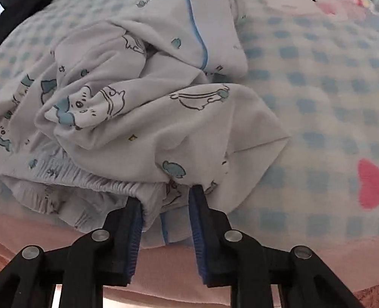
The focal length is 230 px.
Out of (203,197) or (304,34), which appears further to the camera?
(304,34)

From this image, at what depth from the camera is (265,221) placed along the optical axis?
0.443 feet

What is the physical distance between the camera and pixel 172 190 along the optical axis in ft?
0.407

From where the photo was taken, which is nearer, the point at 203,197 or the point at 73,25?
the point at 203,197

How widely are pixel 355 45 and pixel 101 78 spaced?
234mm

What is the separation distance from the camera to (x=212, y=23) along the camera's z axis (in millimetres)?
158

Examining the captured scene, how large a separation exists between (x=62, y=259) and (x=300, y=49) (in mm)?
223

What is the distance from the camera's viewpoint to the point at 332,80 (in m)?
0.159

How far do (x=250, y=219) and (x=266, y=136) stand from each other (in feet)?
0.175

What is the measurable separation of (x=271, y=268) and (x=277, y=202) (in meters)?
0.075

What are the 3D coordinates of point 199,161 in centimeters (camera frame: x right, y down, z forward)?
(0.5, 0.4, 11.6)

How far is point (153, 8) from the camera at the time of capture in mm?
163

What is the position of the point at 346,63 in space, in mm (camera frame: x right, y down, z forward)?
(145, -75, 162)

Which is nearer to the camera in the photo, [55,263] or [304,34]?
[55,263]

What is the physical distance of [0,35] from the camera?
0.856ft

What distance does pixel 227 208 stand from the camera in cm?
13.5

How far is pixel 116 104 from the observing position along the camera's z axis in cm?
10.7

